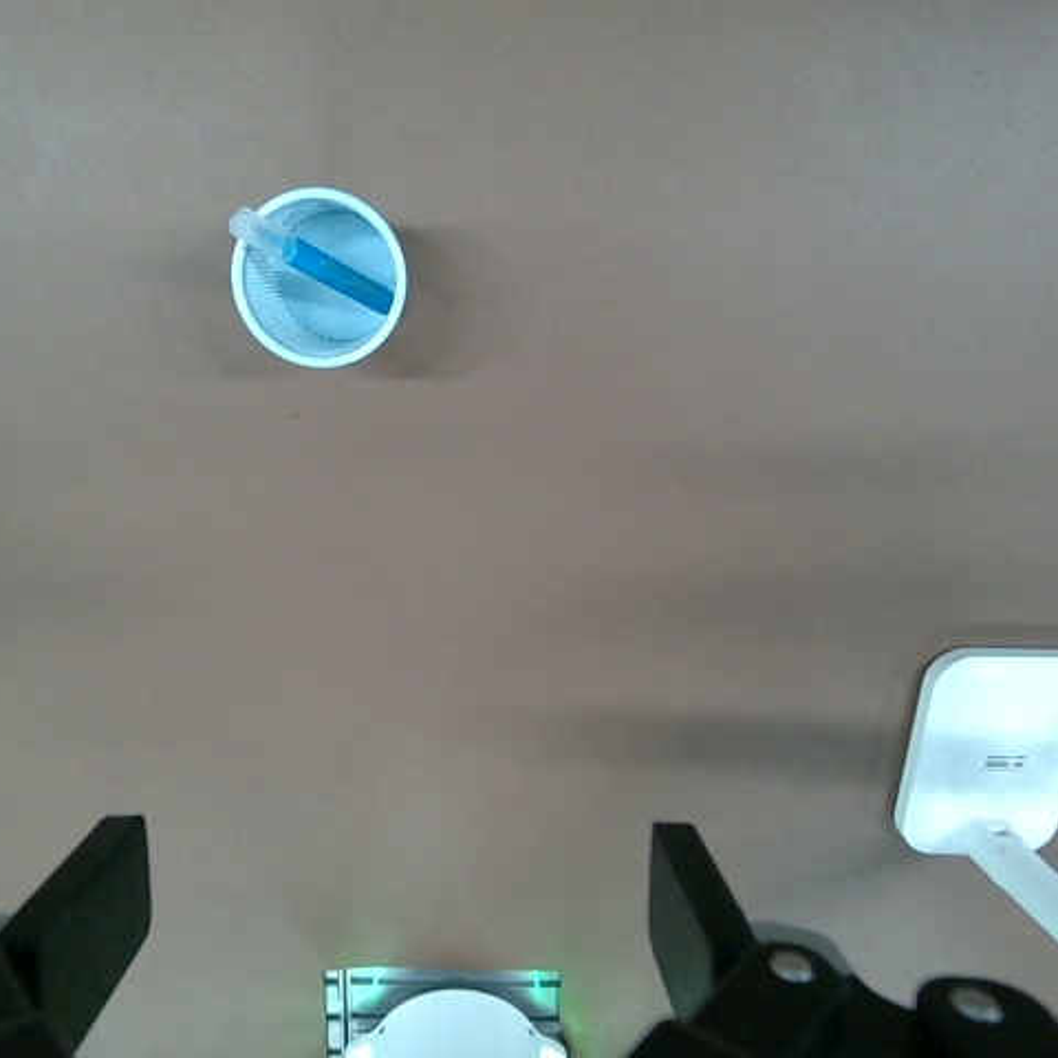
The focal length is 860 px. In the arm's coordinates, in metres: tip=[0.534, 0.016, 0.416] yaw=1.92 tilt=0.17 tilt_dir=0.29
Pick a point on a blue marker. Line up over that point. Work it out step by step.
Blue marker: pixel (331, 267)
Where the gripper would land: (445, 446)
Error right in the image ≈ -0.059 m
Error up in the image ≈ 0.113 m
Image right, in the arm's axes = (cos(yaw), sin(yaw)) = (cos(1.92), sin(1.92)) = (-0.342, 0.940)
Image up, in the arm's axes = (-sin(yaw), cos(yaw)) = (-0.940, -0.342)
Move = error right × image right + error up × image up = -0.059 × (-0.342, 0.940) + 0.113 × (-0.940, -0.342) = (-0.086, -0.094) m
New position = tip + move = (0.534, 0.016) + (-0.086, -0.094) = (0.448, -0.078) m
Distance to move = √((-0.086)² + (-0.094)²) = 0.127 m
Already lined up (within 0.02 m)? 0.127 ≥ 0.02, so no
